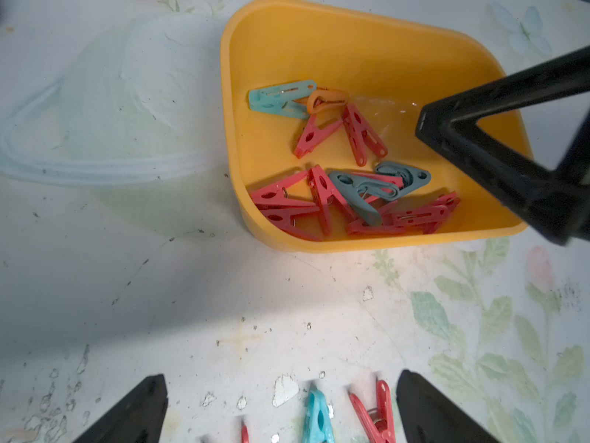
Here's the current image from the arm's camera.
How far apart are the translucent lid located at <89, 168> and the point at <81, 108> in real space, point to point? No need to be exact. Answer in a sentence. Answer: The translucent lid located at <89, 168> and the point at <81, 108> are 2 inches apart.
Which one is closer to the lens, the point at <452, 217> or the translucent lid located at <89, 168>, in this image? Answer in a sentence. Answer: Comparing the point at <452, 217> and the translucent lid located at <89, 168>, the smaller distance from the camera belongs to the translucent lid located at <89, 168>.
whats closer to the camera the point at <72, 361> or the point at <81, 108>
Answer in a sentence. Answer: From the camera's viewpoint, the closer of the point at <72, 361> and the point at <81, 108> is the point at <72, 361>.
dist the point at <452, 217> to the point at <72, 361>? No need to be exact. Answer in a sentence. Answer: The point at <72, 361> lies at a distance from the point at <452, 217> of about 13 inches.
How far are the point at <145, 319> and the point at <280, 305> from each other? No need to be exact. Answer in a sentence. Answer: The distance of the point at <145, 319> from the point at <280, 305> is about 4 inches.
